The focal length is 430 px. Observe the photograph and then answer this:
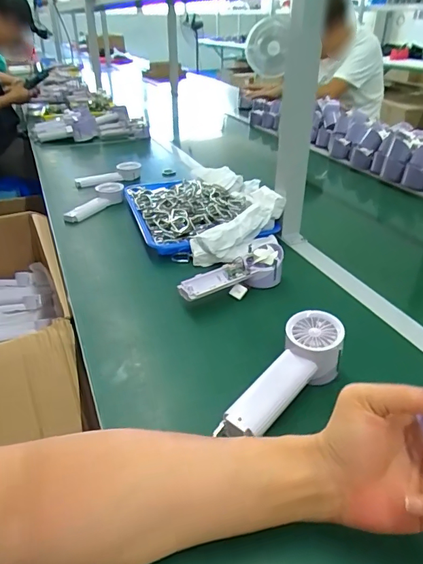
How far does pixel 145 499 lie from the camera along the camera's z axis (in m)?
0.305

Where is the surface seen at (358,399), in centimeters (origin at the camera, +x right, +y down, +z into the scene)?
(10.8, 8.6, 31.2)

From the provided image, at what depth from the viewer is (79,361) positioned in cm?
59.2

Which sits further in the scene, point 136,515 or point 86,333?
point 86,333

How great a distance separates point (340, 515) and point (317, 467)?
3.8cm

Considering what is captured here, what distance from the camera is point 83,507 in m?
0.298

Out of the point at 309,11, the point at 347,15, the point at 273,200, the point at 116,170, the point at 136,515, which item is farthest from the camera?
the point at 347,15

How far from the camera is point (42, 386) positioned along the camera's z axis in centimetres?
55.1

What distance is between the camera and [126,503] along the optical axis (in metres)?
0.302

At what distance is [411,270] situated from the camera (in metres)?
1.035

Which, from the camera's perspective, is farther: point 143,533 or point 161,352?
point 161,352

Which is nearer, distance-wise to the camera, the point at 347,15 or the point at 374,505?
the point at 374,505

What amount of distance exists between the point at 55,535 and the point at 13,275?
0.812 m

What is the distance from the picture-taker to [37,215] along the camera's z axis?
980mm

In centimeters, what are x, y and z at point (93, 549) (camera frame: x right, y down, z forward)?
(-8.3, 18.8, 29.9)

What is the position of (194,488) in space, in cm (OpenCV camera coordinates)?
(-1.3, 15.2, 31.3)

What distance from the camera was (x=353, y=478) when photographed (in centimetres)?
31.2

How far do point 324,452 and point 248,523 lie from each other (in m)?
0.077

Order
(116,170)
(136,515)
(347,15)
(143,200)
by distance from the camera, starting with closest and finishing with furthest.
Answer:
(136,515) → (143,200) → (116,170) → (347,15)

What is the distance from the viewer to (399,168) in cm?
109.7

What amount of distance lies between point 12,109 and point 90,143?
88.1 cm

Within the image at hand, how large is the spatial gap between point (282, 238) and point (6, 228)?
600 millimetres

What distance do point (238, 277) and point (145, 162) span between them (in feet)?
2.873
